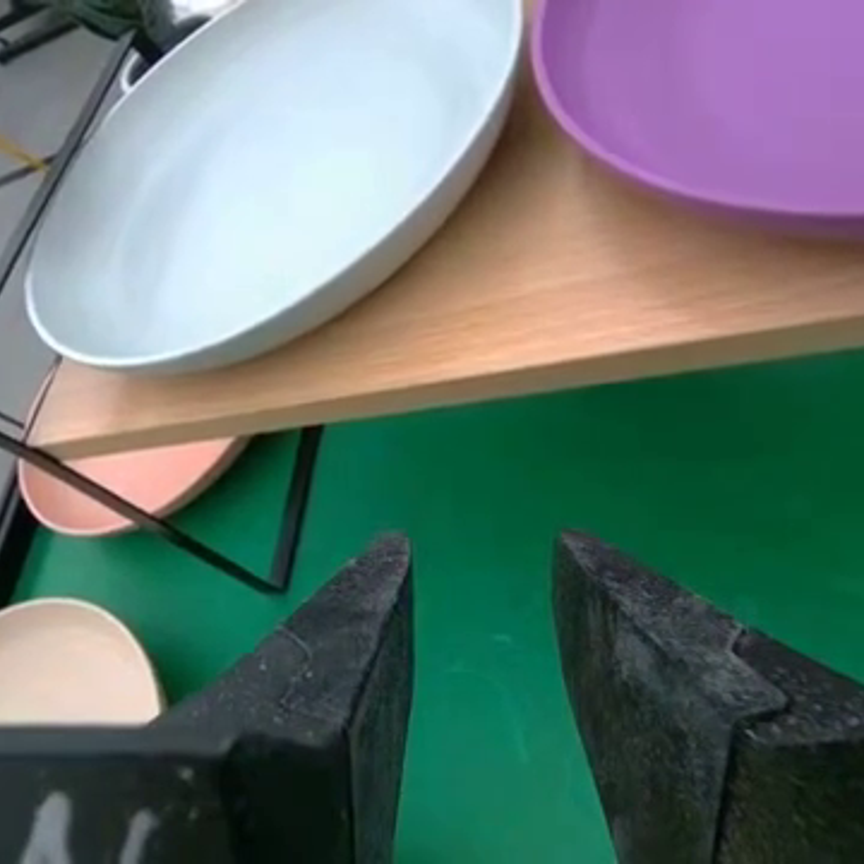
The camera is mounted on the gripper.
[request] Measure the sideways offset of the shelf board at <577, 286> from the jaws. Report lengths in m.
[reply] 0.032 metres right
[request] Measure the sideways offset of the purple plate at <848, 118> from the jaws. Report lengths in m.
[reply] 0.098 metres right
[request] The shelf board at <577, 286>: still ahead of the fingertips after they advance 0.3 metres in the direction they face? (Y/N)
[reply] N
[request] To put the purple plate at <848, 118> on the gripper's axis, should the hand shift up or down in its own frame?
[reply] up
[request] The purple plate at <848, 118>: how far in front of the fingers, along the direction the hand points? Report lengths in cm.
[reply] approx. 11.2 centimetres
